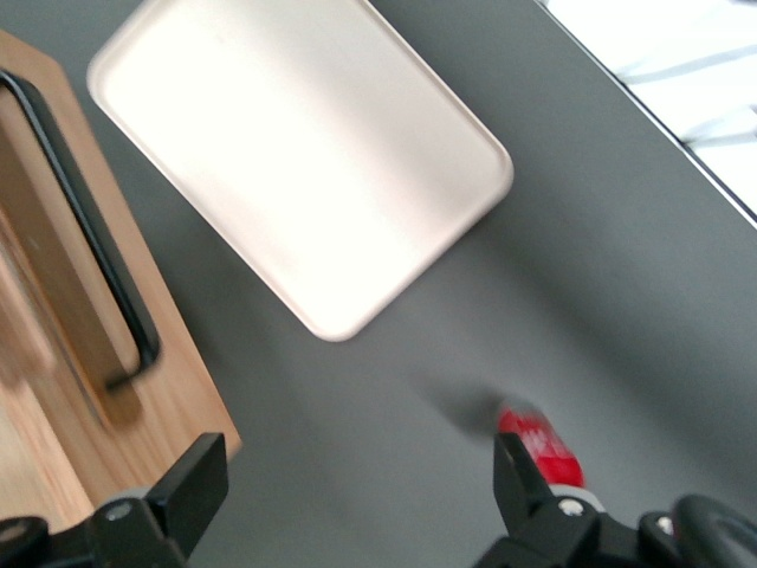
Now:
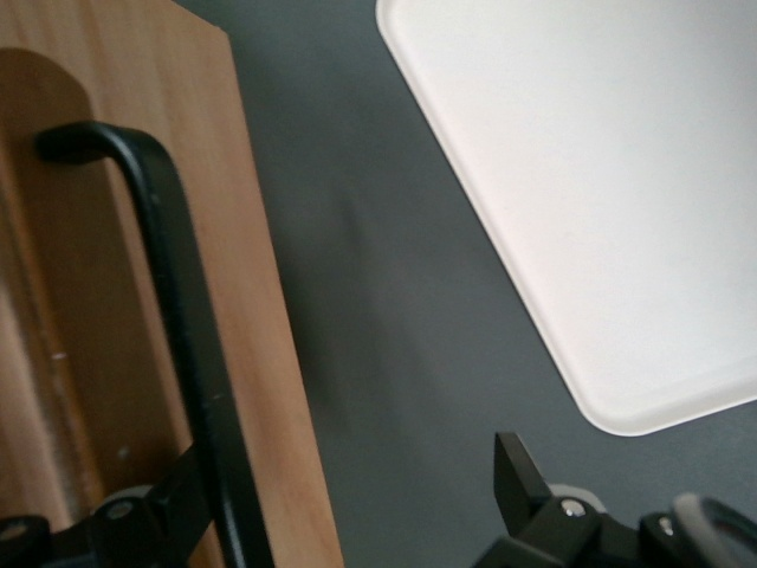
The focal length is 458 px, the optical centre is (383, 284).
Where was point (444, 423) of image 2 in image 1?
[224, 382]
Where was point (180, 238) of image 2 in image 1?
on the gripper
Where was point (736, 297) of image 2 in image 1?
[375, 231]
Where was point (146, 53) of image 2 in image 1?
out of view
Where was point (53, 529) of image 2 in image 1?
on the gripper
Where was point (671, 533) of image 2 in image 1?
on the gripper
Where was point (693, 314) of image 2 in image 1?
[355, 249]
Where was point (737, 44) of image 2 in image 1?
[319, 81]
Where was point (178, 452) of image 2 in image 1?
moved
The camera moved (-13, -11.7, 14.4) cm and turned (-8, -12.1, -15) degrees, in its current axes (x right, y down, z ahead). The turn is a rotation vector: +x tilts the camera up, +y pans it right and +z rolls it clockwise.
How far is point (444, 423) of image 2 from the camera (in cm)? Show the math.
Same point in image 1: (224, 382)
Lens distortion: small
Corrected for the turn = (224, 382) rotated by (8, 12.1, 15) degrees = (317, 285)
Shift in y = 285 - 423 = -138 px
Pixels from centre = 285 - 284 = 1 px
Depth = (focal length * move down - pixels from centre * move ahead) / shift = (458 * (-11.7) - 1 * 14.4) / (-138) = (-5358.6 - 14.4) / (-138) = -5373 / (-138) = 38.9 cm
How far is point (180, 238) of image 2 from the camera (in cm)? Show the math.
Same point in image 1: it moves with the camera, so can't triangulate
Estimated depth ~ 10.4 cm
